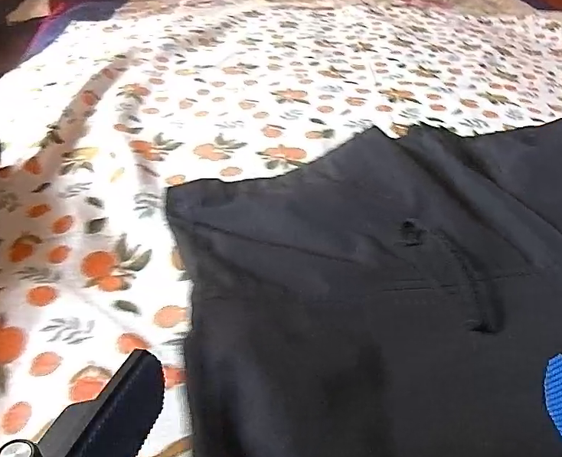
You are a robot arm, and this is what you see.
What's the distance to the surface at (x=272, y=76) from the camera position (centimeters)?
62.9 cm
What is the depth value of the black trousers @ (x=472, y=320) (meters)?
0.197 m
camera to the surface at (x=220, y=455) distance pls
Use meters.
0.147 m
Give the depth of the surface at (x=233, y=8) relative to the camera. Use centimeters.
110.2 cm
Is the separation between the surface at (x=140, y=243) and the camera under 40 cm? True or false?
True
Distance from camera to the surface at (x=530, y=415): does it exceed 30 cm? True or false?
False
